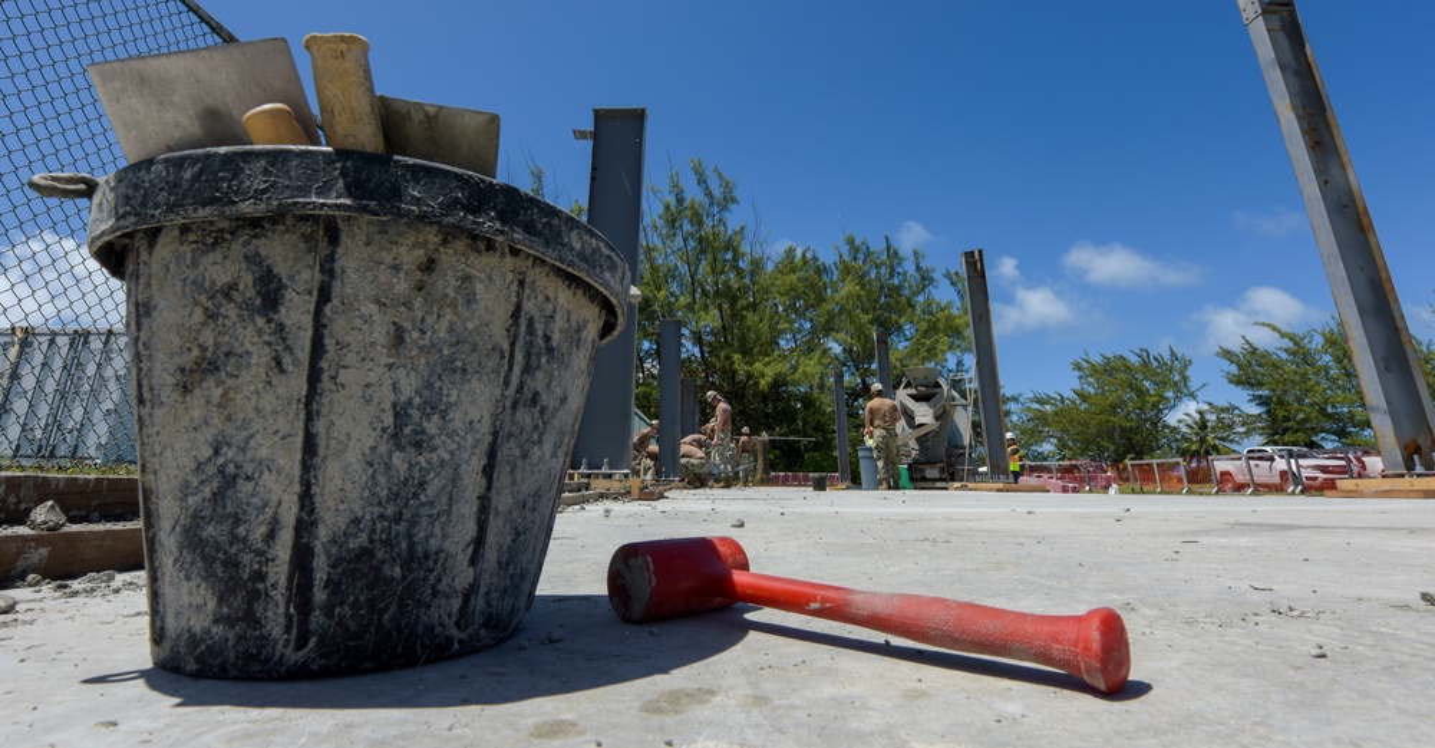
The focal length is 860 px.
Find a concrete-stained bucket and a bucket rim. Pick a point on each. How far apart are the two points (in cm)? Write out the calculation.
Concrete-stained bucket: at (349, 401), depth ≈ 54.4 cm
Bucket rim: at (347, 197), depth ≈ 52.8 cm
Difference across the image ≈ 12.6 cm
Depth difference = 54.4 - 52.8 = 1.6 cm
Distance = sqrt(difference across the image^2 + depth difference^2) = sqrt(12.6^2 + 1.6^2) = 12.7 cm
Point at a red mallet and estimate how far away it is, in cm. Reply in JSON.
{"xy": [893, 615], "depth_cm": 60.1}
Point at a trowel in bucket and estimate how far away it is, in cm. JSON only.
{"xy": [198, 96], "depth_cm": 58.0}
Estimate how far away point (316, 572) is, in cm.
54.0
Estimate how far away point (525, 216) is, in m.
0.58
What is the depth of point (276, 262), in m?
0.54
